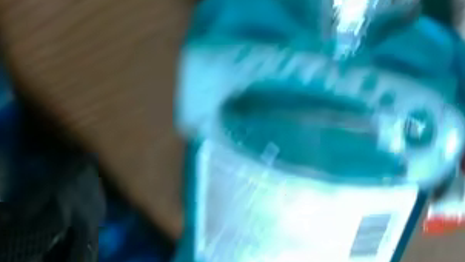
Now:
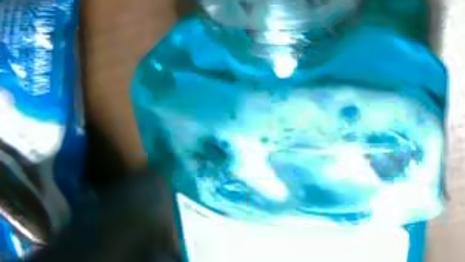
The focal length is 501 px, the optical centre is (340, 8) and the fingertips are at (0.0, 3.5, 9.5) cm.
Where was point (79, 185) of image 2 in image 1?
[17, 150]
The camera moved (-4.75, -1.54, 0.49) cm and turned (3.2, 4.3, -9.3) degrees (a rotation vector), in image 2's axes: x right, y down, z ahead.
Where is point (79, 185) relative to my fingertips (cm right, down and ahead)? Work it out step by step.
In image 1: (17, 150)
Lens distortion: small
Without the rotation = (17, 150) rotated by (-3.2, -4.3, 9.3) degrees = (-67, 128)
Shift in x = -67 - 79 = -146 px
Pixels from centre = -67 - 340 = -407 px
Depth = (focal length * move right - pixels from centre * move ahead) / shift = (501 * (-4.75) - (-407) * 0.49) / (-146) = (-2379.75 - (-199.43)) / (-146) = -2180.32 / (-146) = 14.9 cm
Right of the camera = (x - centre x) * depth / focal length = (79 - 340) * 14.9 / 501 = -7.8 cm
Down from the camera = (y - centre y) * depth / focal length = (185 - 8) * 14.9 / 501 = 5.3 cm
Offset = (right, down, depth) - fingertips = (-7.8, 5.3, 14.9) - (0.0, 3.5, 9.5) = (-7.8, 1.8, 5.4) cm
If I closed now, would that point be between the fingertips? no
